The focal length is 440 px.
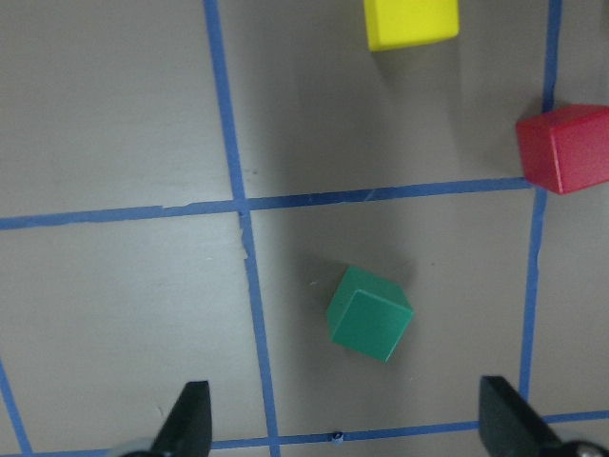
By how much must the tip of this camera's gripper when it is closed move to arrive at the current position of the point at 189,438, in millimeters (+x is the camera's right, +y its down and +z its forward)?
(-45, 0, -39)

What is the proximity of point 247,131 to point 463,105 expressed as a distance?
0.17m

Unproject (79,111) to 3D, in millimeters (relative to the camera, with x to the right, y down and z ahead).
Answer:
(-170, -88, 329)

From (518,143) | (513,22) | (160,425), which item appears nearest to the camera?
(513,22)

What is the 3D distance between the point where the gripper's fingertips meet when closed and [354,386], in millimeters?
266

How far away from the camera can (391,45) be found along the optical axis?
27.8 centimetres

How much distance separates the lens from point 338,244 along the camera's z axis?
36.6 cm

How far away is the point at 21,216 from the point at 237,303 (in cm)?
18.7

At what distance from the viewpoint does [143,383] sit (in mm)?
405

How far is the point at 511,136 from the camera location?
343mm

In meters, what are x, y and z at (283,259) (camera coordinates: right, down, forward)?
(-0.020, 0.024, 0.369)

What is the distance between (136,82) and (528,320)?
0.38 m

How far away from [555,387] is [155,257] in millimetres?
384

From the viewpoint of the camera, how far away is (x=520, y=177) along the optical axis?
35.3cm

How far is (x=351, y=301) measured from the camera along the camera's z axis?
32.7 cm

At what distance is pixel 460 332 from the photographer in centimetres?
39.5

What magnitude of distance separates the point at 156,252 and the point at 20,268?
11.5 centimetres

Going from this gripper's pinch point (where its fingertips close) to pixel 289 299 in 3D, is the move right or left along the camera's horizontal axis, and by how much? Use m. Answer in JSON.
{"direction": "left", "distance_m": 0.027}

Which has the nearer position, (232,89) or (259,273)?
(232,89)

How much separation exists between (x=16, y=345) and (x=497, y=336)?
1.405ft

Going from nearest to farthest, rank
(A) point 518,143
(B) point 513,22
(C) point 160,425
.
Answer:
(B) point 513,22, (A) point 518,143, (C) point 160,425

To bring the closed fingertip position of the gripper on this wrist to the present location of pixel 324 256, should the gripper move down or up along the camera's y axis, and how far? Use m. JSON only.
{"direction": "up", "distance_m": 0.035}

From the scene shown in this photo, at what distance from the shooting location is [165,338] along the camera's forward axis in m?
0.39

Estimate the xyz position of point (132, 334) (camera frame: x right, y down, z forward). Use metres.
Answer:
(-0.154, 0.092, 0.389)

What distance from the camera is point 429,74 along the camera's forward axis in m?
0.33

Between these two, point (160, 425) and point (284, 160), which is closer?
point (284, 160)

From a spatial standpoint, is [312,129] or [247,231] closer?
[312,129]
